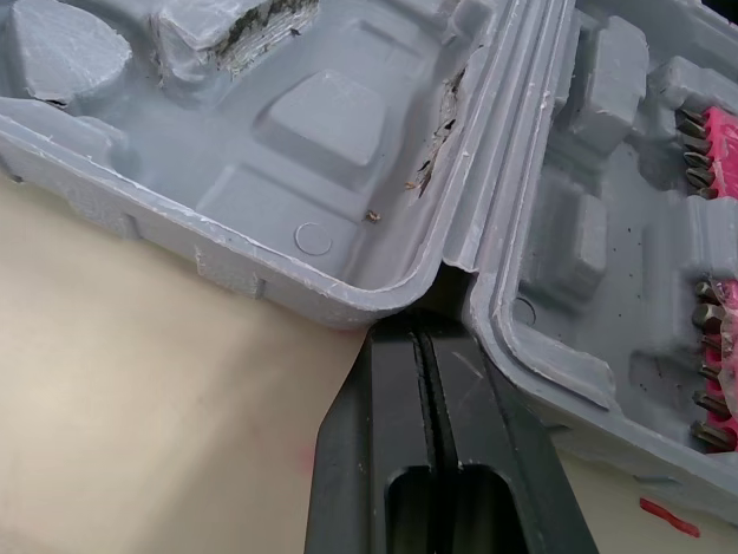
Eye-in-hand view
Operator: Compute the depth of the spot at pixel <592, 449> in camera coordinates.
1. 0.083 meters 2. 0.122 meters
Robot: 1
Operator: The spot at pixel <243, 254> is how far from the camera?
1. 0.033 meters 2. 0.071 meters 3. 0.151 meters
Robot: 2
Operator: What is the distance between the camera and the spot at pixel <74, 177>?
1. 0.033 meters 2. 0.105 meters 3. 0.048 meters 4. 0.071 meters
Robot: 4
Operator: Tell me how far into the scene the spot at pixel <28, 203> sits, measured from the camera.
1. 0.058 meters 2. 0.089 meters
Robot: 2
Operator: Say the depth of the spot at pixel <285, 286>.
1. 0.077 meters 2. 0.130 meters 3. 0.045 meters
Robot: 1
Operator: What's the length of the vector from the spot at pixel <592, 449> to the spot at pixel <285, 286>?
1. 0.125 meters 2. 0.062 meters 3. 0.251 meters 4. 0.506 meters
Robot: 2
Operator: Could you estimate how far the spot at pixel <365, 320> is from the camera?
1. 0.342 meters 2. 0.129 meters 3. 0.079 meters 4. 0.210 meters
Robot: 3
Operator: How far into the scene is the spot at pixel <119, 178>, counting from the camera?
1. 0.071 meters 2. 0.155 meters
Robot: 1
